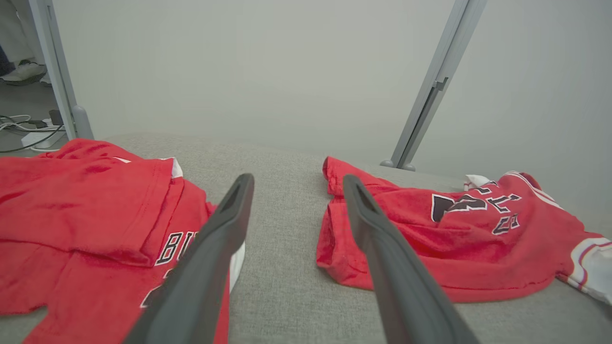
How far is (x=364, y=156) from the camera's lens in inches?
28.03

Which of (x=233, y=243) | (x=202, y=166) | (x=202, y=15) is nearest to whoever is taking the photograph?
(x=233, y=243)

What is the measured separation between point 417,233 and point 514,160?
0.70m

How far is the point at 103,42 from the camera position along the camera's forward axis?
591 mm

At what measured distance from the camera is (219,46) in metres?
0.58

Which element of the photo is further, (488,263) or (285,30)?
(285,30)

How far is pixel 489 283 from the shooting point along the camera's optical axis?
0.664 feet

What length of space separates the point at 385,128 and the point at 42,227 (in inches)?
26.46

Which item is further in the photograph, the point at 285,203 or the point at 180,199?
the point at 285,203

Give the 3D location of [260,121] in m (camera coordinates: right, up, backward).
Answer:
(-0.126, 0.131, -0.679)

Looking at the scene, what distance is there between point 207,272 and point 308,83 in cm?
61.0

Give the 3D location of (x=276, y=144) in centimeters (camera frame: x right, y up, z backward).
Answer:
(-8.4, 6.8, -71.0)

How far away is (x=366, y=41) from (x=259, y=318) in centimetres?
59.8

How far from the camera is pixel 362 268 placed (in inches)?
8.03

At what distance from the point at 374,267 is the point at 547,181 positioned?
98.2 centimetres

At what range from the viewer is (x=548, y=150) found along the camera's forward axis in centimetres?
66.3

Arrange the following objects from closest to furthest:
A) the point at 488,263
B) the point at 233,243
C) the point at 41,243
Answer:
the point at 233,243
the point at 41,243
the point at 488,263

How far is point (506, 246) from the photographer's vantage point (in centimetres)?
24.0

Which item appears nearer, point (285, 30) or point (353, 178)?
point (353, 178)

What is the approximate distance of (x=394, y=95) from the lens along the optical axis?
62.3 cm

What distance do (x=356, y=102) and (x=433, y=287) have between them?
62.1 centimetres

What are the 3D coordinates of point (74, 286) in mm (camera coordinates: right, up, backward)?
(-149, -78, -146)

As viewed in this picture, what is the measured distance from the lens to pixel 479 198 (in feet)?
0.92
